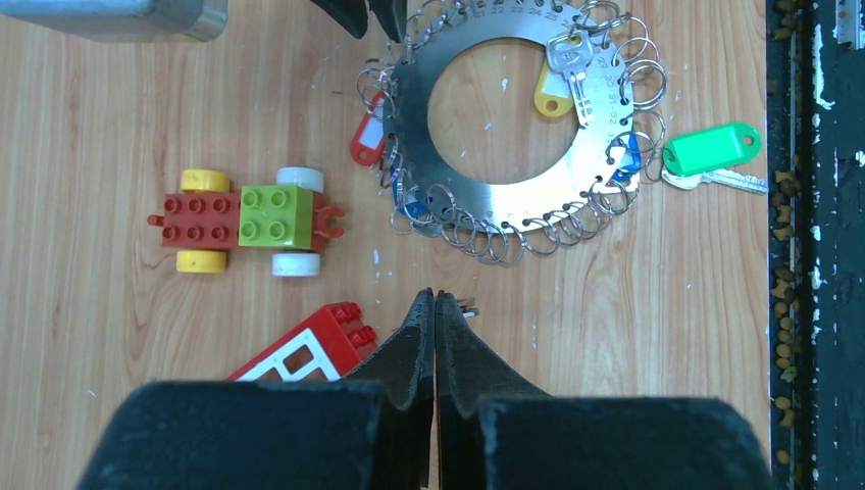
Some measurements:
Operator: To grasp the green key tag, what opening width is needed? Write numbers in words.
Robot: Two centimetres.
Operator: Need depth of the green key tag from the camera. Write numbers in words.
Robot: Twenty-three centimetres.
